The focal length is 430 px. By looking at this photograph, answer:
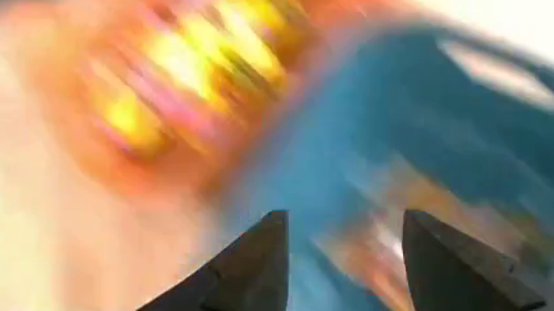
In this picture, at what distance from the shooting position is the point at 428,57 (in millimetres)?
260

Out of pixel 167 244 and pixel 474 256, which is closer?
pixel 474 256

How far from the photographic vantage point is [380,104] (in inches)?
10.26

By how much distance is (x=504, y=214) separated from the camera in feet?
0.734

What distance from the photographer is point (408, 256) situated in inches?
3.82

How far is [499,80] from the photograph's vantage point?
24.5cm

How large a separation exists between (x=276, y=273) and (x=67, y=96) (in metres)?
0.298

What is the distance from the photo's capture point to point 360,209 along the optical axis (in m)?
0.246

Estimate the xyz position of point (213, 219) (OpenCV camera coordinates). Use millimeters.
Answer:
(-39, 40, 272)

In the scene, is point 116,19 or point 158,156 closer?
point 158,156

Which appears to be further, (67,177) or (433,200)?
(67,177)

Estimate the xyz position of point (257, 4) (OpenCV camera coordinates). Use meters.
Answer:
(-0.013, -0.107, 0.305)

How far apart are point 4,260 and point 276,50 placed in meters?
0.236

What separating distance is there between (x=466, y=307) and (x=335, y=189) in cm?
18.4

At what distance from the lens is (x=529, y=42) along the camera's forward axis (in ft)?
0.807

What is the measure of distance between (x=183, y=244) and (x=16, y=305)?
0.124m

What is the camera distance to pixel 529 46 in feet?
0.804

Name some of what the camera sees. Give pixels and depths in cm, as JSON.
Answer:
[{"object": "brown-orange candy", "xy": [376, 251], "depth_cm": 23.8}, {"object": "yellow candy", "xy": [192, 62], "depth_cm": 30.7}]
